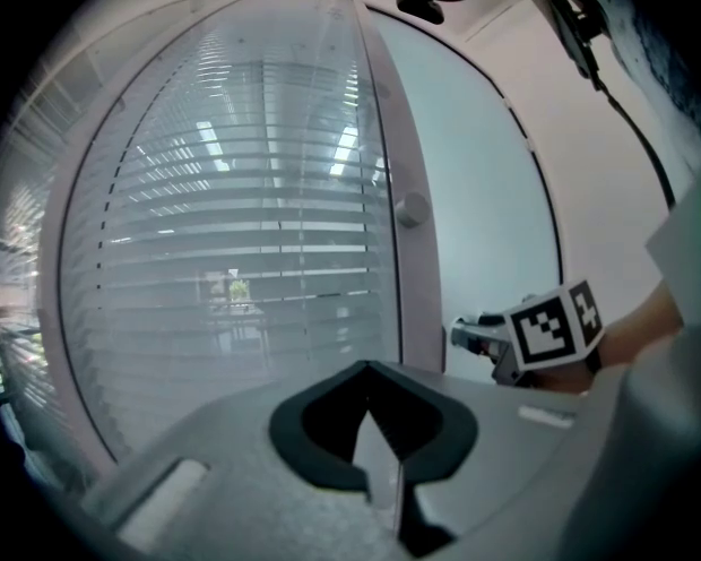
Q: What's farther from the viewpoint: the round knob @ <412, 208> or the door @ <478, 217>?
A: the door
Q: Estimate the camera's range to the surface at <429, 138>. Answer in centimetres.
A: 24.0 cm
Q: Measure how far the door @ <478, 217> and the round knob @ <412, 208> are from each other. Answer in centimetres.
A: 23.7 cm
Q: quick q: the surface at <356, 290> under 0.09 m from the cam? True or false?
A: false
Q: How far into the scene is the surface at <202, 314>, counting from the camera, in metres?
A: 0.109 m
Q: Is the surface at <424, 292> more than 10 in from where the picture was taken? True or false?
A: false
